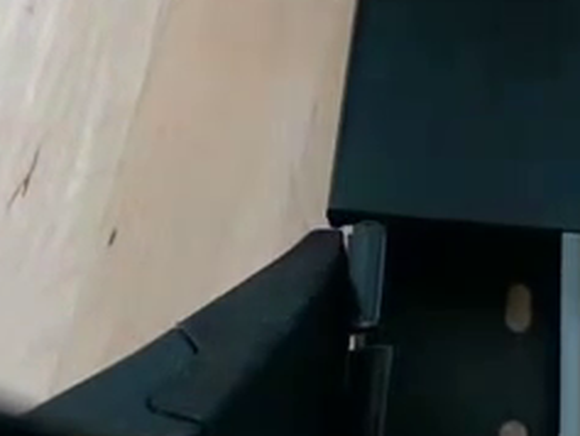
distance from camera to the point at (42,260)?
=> about 15.0 cm
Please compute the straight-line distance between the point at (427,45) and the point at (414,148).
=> about 1.3 cm
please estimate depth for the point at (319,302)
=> about 8.7 cm
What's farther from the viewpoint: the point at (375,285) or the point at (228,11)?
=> the point at (228,11)
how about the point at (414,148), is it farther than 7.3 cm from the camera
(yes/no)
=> yes
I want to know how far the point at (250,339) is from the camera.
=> about 7.6 cm
